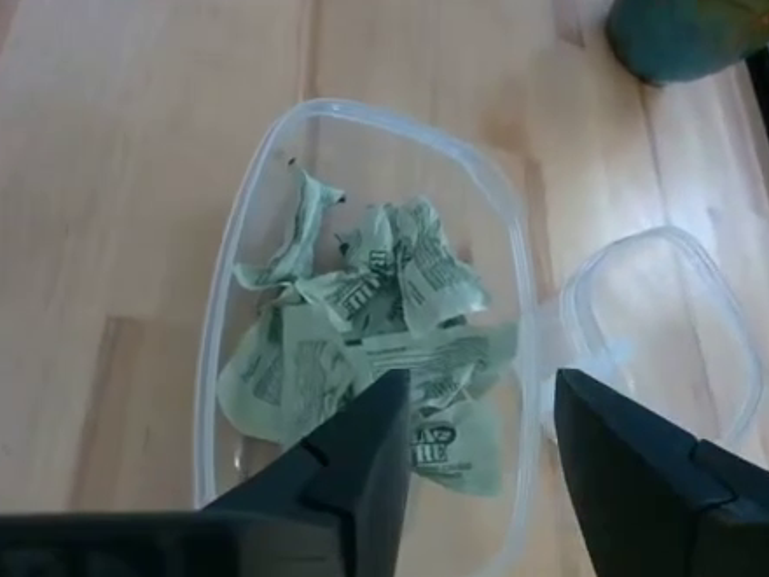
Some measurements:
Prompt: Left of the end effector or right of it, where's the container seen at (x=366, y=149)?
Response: left

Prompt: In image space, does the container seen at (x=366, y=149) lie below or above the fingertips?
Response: above

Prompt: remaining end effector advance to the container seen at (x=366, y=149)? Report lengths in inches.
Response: 5.9 in

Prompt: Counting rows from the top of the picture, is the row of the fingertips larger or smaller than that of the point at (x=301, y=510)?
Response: smaller

